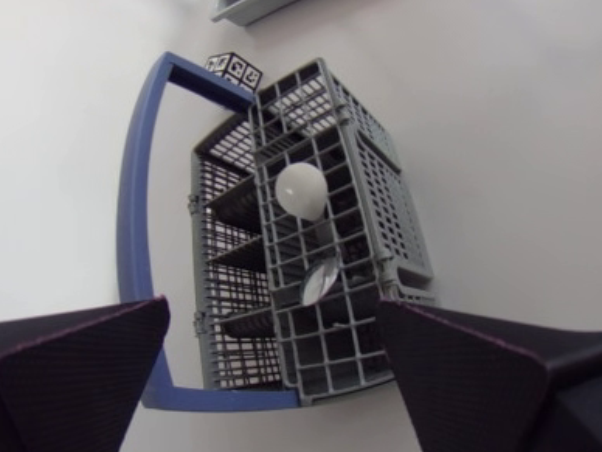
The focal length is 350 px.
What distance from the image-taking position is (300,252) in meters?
0.21

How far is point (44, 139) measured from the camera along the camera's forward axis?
50.8 cm

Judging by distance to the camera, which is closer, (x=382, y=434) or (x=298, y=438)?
(x=382, y=434)

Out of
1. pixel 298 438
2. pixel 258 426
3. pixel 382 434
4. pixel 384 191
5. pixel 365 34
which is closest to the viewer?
pixel 384 191

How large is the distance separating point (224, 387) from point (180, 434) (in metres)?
0.26

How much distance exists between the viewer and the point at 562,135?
8.70 inches

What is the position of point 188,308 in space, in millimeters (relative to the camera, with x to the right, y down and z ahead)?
(-149, 111, 446)

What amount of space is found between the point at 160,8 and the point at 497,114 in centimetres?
83.7

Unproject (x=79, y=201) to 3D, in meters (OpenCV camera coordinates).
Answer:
(-0.413, -0.045, 0.566)

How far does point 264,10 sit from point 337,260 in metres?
0.47

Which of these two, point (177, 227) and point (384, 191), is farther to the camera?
point (177, 227)

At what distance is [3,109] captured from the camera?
0.44 m

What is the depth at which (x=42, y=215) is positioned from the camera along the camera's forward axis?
0.50 metres

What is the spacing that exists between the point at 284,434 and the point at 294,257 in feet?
0.71

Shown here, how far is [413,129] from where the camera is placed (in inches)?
12.17

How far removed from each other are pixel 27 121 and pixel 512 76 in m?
0.72

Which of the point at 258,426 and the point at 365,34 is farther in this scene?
the point at 365,34

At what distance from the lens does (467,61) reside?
28.5 cm

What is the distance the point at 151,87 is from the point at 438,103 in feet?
0.82

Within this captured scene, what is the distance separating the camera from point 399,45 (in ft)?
1.10

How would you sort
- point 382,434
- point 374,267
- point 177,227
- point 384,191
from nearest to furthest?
point 374,267 < point 384,191 < point 382,434 < point 177,227

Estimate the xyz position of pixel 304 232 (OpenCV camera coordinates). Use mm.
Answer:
(2, 4, 207)

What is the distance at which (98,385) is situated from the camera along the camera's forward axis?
6.2 centimetres
